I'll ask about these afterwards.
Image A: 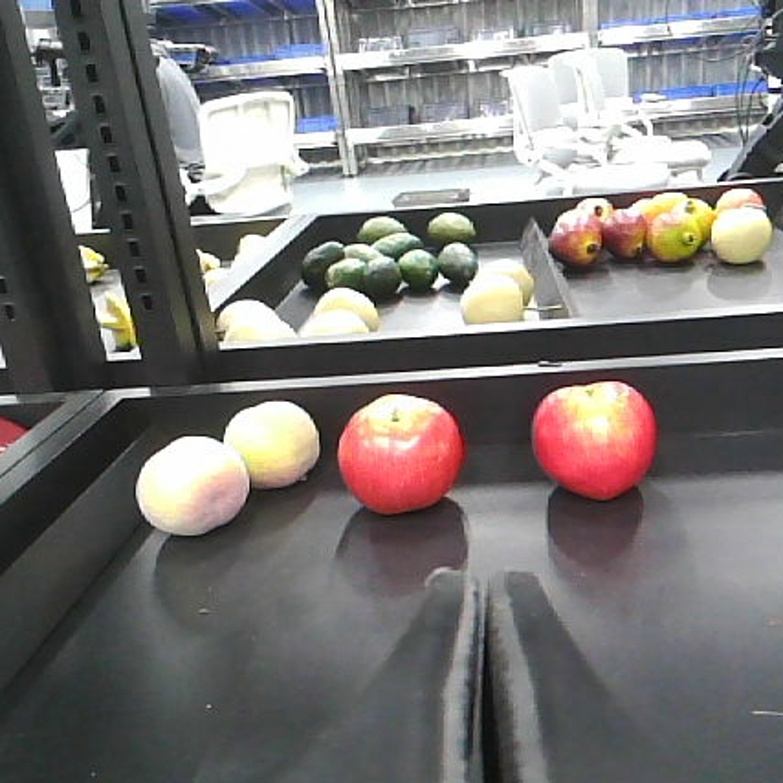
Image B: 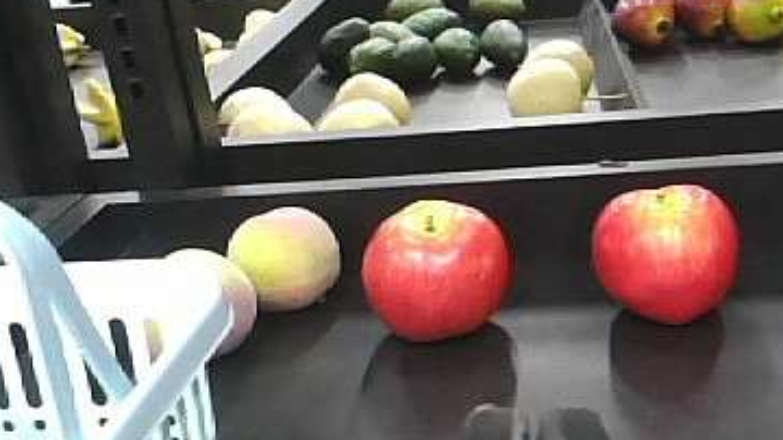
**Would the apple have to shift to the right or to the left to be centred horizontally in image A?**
Left

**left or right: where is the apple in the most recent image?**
Right

